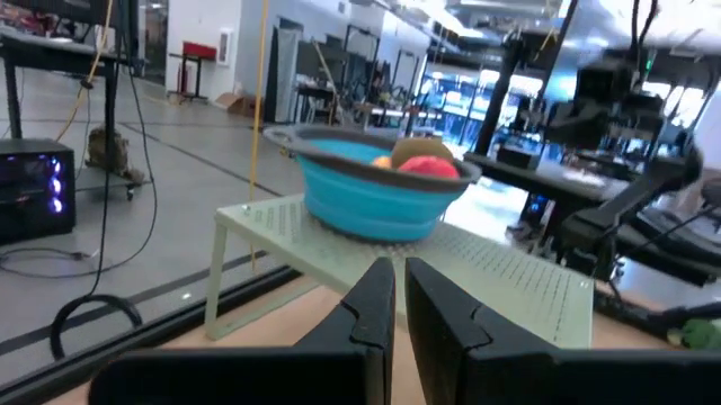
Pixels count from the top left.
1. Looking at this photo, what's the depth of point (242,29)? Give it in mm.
Point (242,29) sits about 5532 mm away.
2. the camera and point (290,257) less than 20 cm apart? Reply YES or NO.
NO
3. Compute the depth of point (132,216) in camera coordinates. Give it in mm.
Roughly 2403 mm.
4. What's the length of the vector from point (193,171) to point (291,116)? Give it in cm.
That's roughly 220.1 cm.
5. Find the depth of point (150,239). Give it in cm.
Point (150,239) sits about 218.1 cm away.
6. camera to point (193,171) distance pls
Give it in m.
About 3.468 m.
